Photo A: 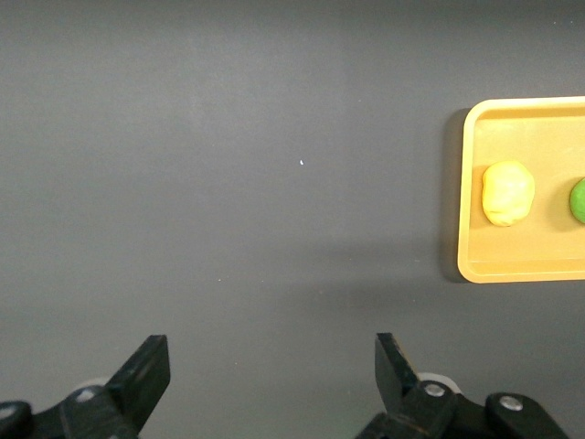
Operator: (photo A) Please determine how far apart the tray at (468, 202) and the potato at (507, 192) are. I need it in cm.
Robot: 5.1 centimetres.
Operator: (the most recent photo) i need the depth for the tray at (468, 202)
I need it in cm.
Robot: 50.3 centimetres.
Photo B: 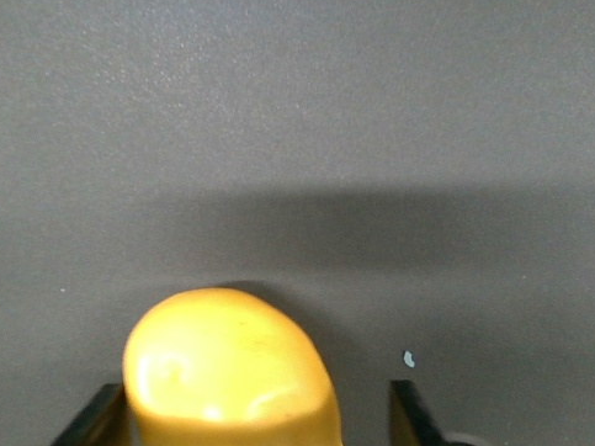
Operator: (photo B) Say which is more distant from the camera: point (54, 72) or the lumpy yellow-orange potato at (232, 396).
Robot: Point (54, 72).
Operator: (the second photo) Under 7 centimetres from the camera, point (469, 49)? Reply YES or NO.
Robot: NO.
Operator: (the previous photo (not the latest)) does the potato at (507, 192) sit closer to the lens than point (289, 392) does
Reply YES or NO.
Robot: YES.
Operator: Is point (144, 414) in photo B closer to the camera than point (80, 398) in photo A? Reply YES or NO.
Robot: NO.
